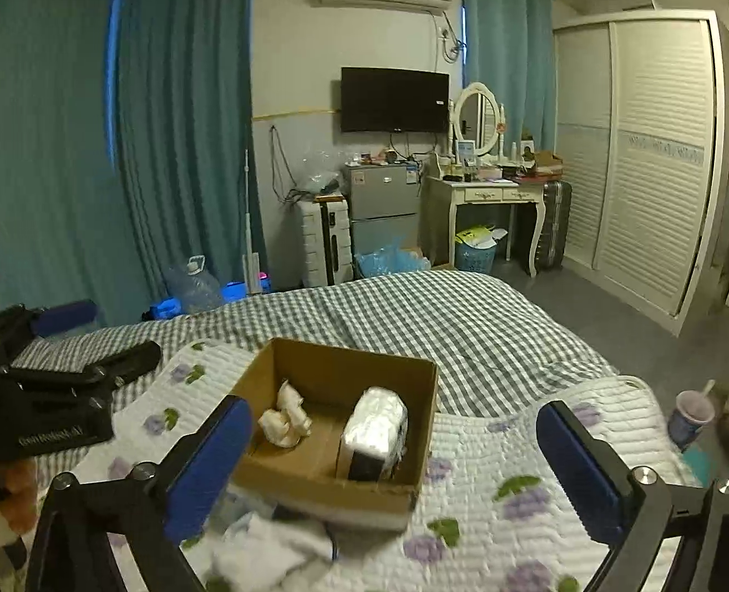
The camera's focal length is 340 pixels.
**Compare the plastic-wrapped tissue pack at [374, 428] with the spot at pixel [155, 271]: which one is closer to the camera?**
plastic-wrapped tissue pack at [374, 428]

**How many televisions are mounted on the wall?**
One

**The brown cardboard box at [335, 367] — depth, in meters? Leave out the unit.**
0.43

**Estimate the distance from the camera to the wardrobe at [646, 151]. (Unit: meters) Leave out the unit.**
1.43

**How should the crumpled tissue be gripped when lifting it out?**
Gently, with a light pinch

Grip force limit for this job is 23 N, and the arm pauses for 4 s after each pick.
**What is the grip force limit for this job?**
23 N

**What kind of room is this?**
It is a bedroom with a bed, curtains and a wardrobe.

